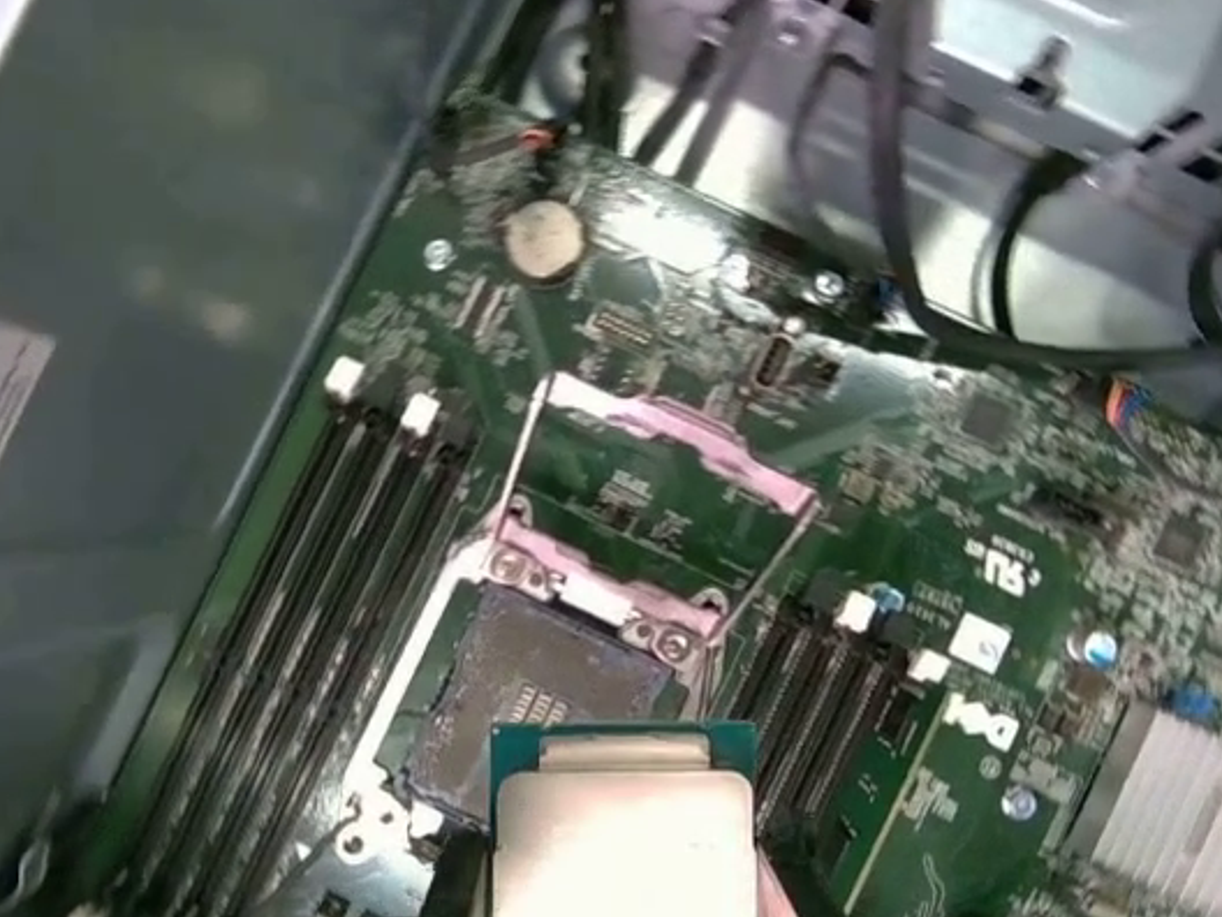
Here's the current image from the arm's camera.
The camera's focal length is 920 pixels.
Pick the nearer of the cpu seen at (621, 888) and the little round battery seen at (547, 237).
the cpu
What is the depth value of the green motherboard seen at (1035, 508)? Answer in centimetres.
23.6 cm or so.
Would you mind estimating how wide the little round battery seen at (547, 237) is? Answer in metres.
Roughly 0.021 m.
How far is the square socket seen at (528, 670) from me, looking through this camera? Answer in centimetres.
Estimated at 23.3 cm.
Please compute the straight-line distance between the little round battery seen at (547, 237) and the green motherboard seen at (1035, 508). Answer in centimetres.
14.4 cm or so.
